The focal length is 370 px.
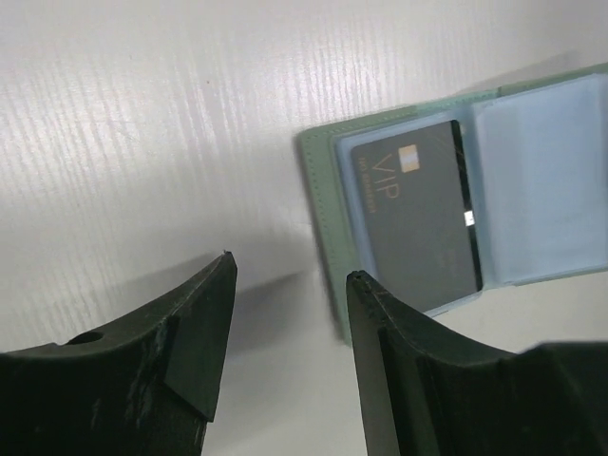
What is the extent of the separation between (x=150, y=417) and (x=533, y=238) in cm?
19.3

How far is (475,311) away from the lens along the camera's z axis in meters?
0.207

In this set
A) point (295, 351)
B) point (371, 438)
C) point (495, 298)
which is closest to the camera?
point (371, 438)

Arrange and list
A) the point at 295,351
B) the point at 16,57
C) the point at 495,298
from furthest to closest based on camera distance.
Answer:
the point at 495,298
the point at 295,351
the point at 16,57

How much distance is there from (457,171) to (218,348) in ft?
0.431

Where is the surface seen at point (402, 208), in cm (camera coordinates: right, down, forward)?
(4.4, -1.1, 16.9)

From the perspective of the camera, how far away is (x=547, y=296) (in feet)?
0.732

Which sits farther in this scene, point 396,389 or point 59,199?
point 59,199

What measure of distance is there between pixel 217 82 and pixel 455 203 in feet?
0.393

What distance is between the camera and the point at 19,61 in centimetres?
12.5

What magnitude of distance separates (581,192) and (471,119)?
0.244ft

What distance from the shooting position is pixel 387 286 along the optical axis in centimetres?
17.5

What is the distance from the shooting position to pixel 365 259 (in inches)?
6.72

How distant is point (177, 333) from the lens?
0.086 meters

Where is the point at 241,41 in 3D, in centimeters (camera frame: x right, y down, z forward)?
(-2.6, -7.5, 14.6)

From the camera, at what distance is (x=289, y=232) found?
16.5 centimetres

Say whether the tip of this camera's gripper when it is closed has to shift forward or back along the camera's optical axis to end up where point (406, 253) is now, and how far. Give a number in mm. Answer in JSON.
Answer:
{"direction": "forward", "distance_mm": 25}

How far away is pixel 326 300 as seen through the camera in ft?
0.578

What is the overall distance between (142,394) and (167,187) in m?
0.095

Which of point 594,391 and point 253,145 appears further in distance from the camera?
point 253,145

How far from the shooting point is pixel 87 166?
0.447ft

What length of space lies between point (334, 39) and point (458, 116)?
6.6 centimetres

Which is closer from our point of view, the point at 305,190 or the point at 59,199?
the point at 59,199

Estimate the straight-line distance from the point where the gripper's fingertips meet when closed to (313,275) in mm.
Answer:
25

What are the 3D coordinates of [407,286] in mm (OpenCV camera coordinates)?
(48, 26, 178)

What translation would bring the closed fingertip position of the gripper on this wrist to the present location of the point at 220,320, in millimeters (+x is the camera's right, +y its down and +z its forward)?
(-23, 11, -22)

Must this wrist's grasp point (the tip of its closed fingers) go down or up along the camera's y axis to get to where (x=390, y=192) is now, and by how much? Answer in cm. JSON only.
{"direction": "up", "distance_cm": 3.7}
